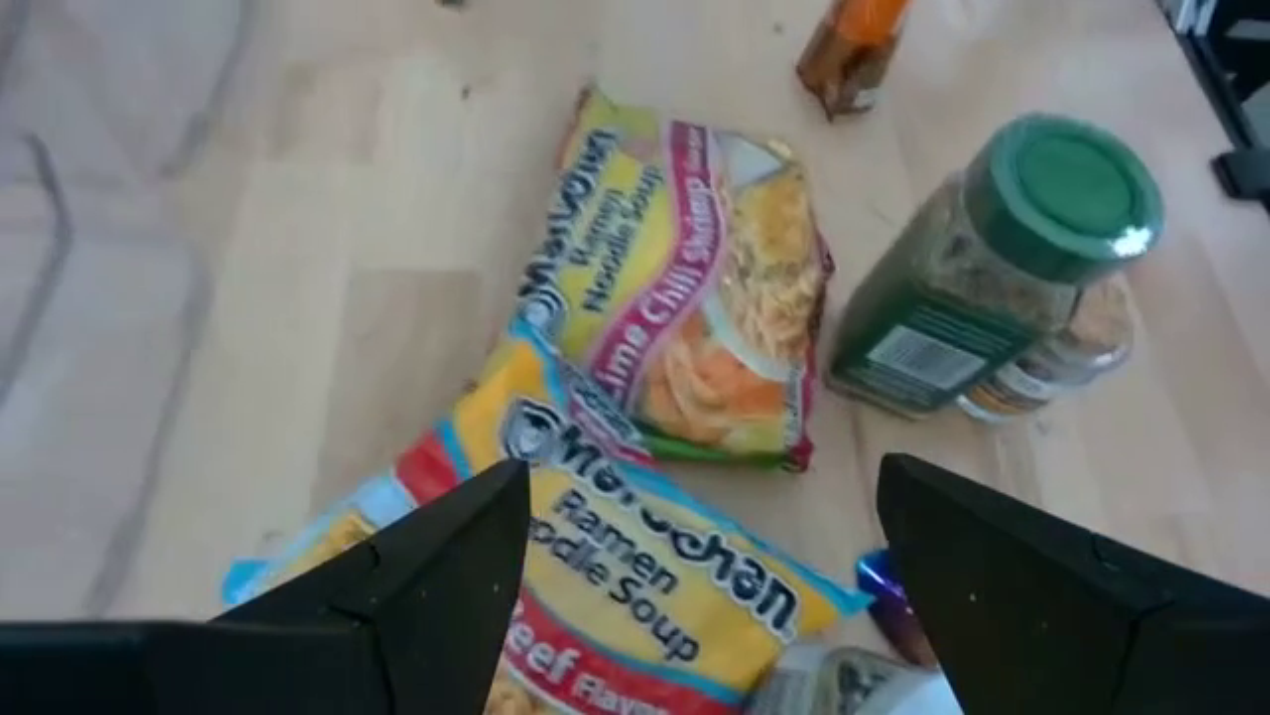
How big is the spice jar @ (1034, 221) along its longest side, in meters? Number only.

0.109

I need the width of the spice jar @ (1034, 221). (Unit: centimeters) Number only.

4.9

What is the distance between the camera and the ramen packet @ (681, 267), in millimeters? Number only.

216

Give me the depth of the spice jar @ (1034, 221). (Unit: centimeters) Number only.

15.0

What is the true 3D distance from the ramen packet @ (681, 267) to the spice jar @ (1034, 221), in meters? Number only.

0.103

